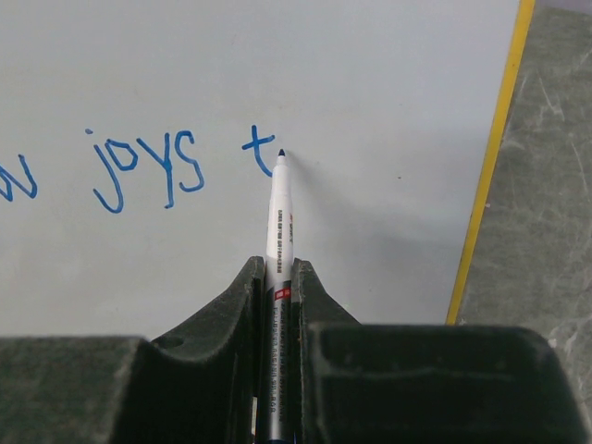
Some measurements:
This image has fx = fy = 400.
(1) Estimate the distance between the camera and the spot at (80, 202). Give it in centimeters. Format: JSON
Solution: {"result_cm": 20.8}
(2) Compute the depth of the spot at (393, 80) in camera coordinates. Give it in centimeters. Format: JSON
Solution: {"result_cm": 18.1}
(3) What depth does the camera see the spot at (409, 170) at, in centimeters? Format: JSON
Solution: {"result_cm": 20.9}
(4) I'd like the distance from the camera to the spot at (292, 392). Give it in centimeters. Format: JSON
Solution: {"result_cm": 10.1}
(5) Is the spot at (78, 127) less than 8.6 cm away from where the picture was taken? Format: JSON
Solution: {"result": false}
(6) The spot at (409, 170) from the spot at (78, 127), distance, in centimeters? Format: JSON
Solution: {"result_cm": 16.3}
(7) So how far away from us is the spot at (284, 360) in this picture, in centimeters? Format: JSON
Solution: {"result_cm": 10.6}
